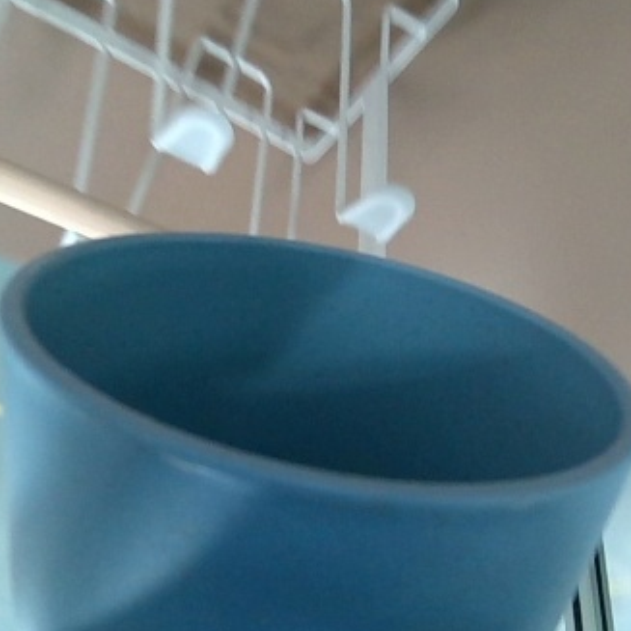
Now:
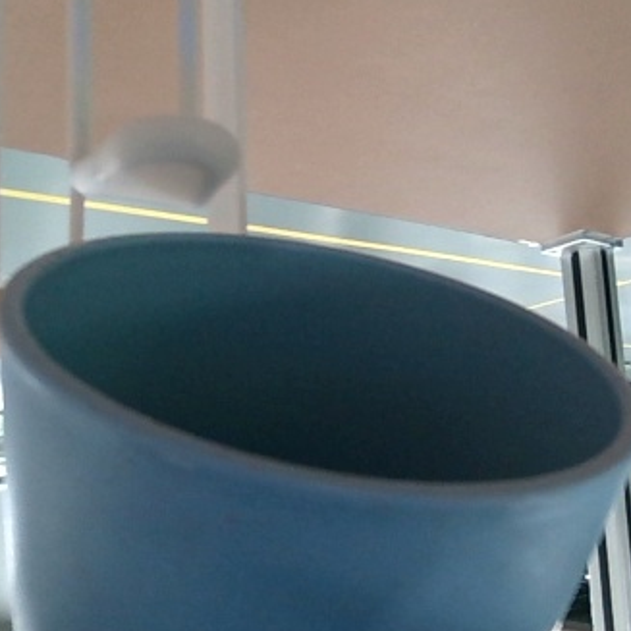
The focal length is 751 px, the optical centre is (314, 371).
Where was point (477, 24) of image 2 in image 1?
[492, 256]
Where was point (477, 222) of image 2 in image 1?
hidden
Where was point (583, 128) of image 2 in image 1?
hidden
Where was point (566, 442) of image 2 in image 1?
on the gripper
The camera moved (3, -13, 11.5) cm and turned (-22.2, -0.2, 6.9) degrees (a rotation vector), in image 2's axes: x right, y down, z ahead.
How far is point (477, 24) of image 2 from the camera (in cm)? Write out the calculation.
In image 1: (492, 256)
Lens distortion: small
Corrected for the turn = (492, 256) rotated by (22.2, 0.2, -6.9) degrees = (486, -104)
Shift in y = -104 − 24 = -128 px
Pixels from centre = -104 − 371 = -475 px
Depth = (focal length × move down − pixels from centre × move ahead) / shift = (751 × (-13) − (-475) × 11.5) / (-128) = (-9763 − (-5462.5)) / (-128) = -4300.5 / (-128) = 33.6 cm
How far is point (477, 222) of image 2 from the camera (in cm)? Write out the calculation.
In image 1: hidden, so can't triangulate
Depth ≈ 65.0 cm
